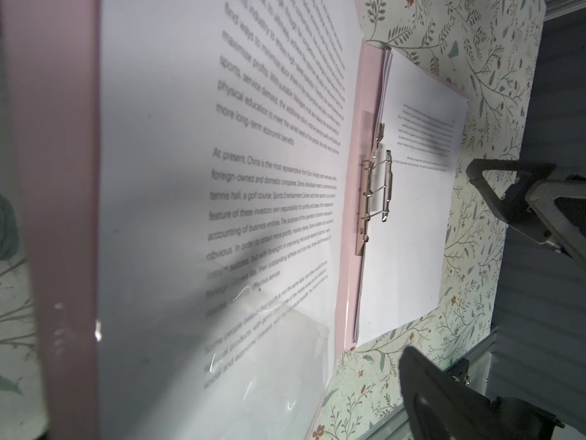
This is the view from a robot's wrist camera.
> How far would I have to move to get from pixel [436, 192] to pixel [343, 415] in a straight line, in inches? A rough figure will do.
12 in.
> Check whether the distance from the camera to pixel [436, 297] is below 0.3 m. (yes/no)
No.
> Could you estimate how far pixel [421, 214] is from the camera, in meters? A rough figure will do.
0.36 m.
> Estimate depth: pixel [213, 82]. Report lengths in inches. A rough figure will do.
3 in.
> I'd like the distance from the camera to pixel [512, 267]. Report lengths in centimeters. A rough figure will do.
67 cm.
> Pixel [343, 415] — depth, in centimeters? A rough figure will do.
31 cm.
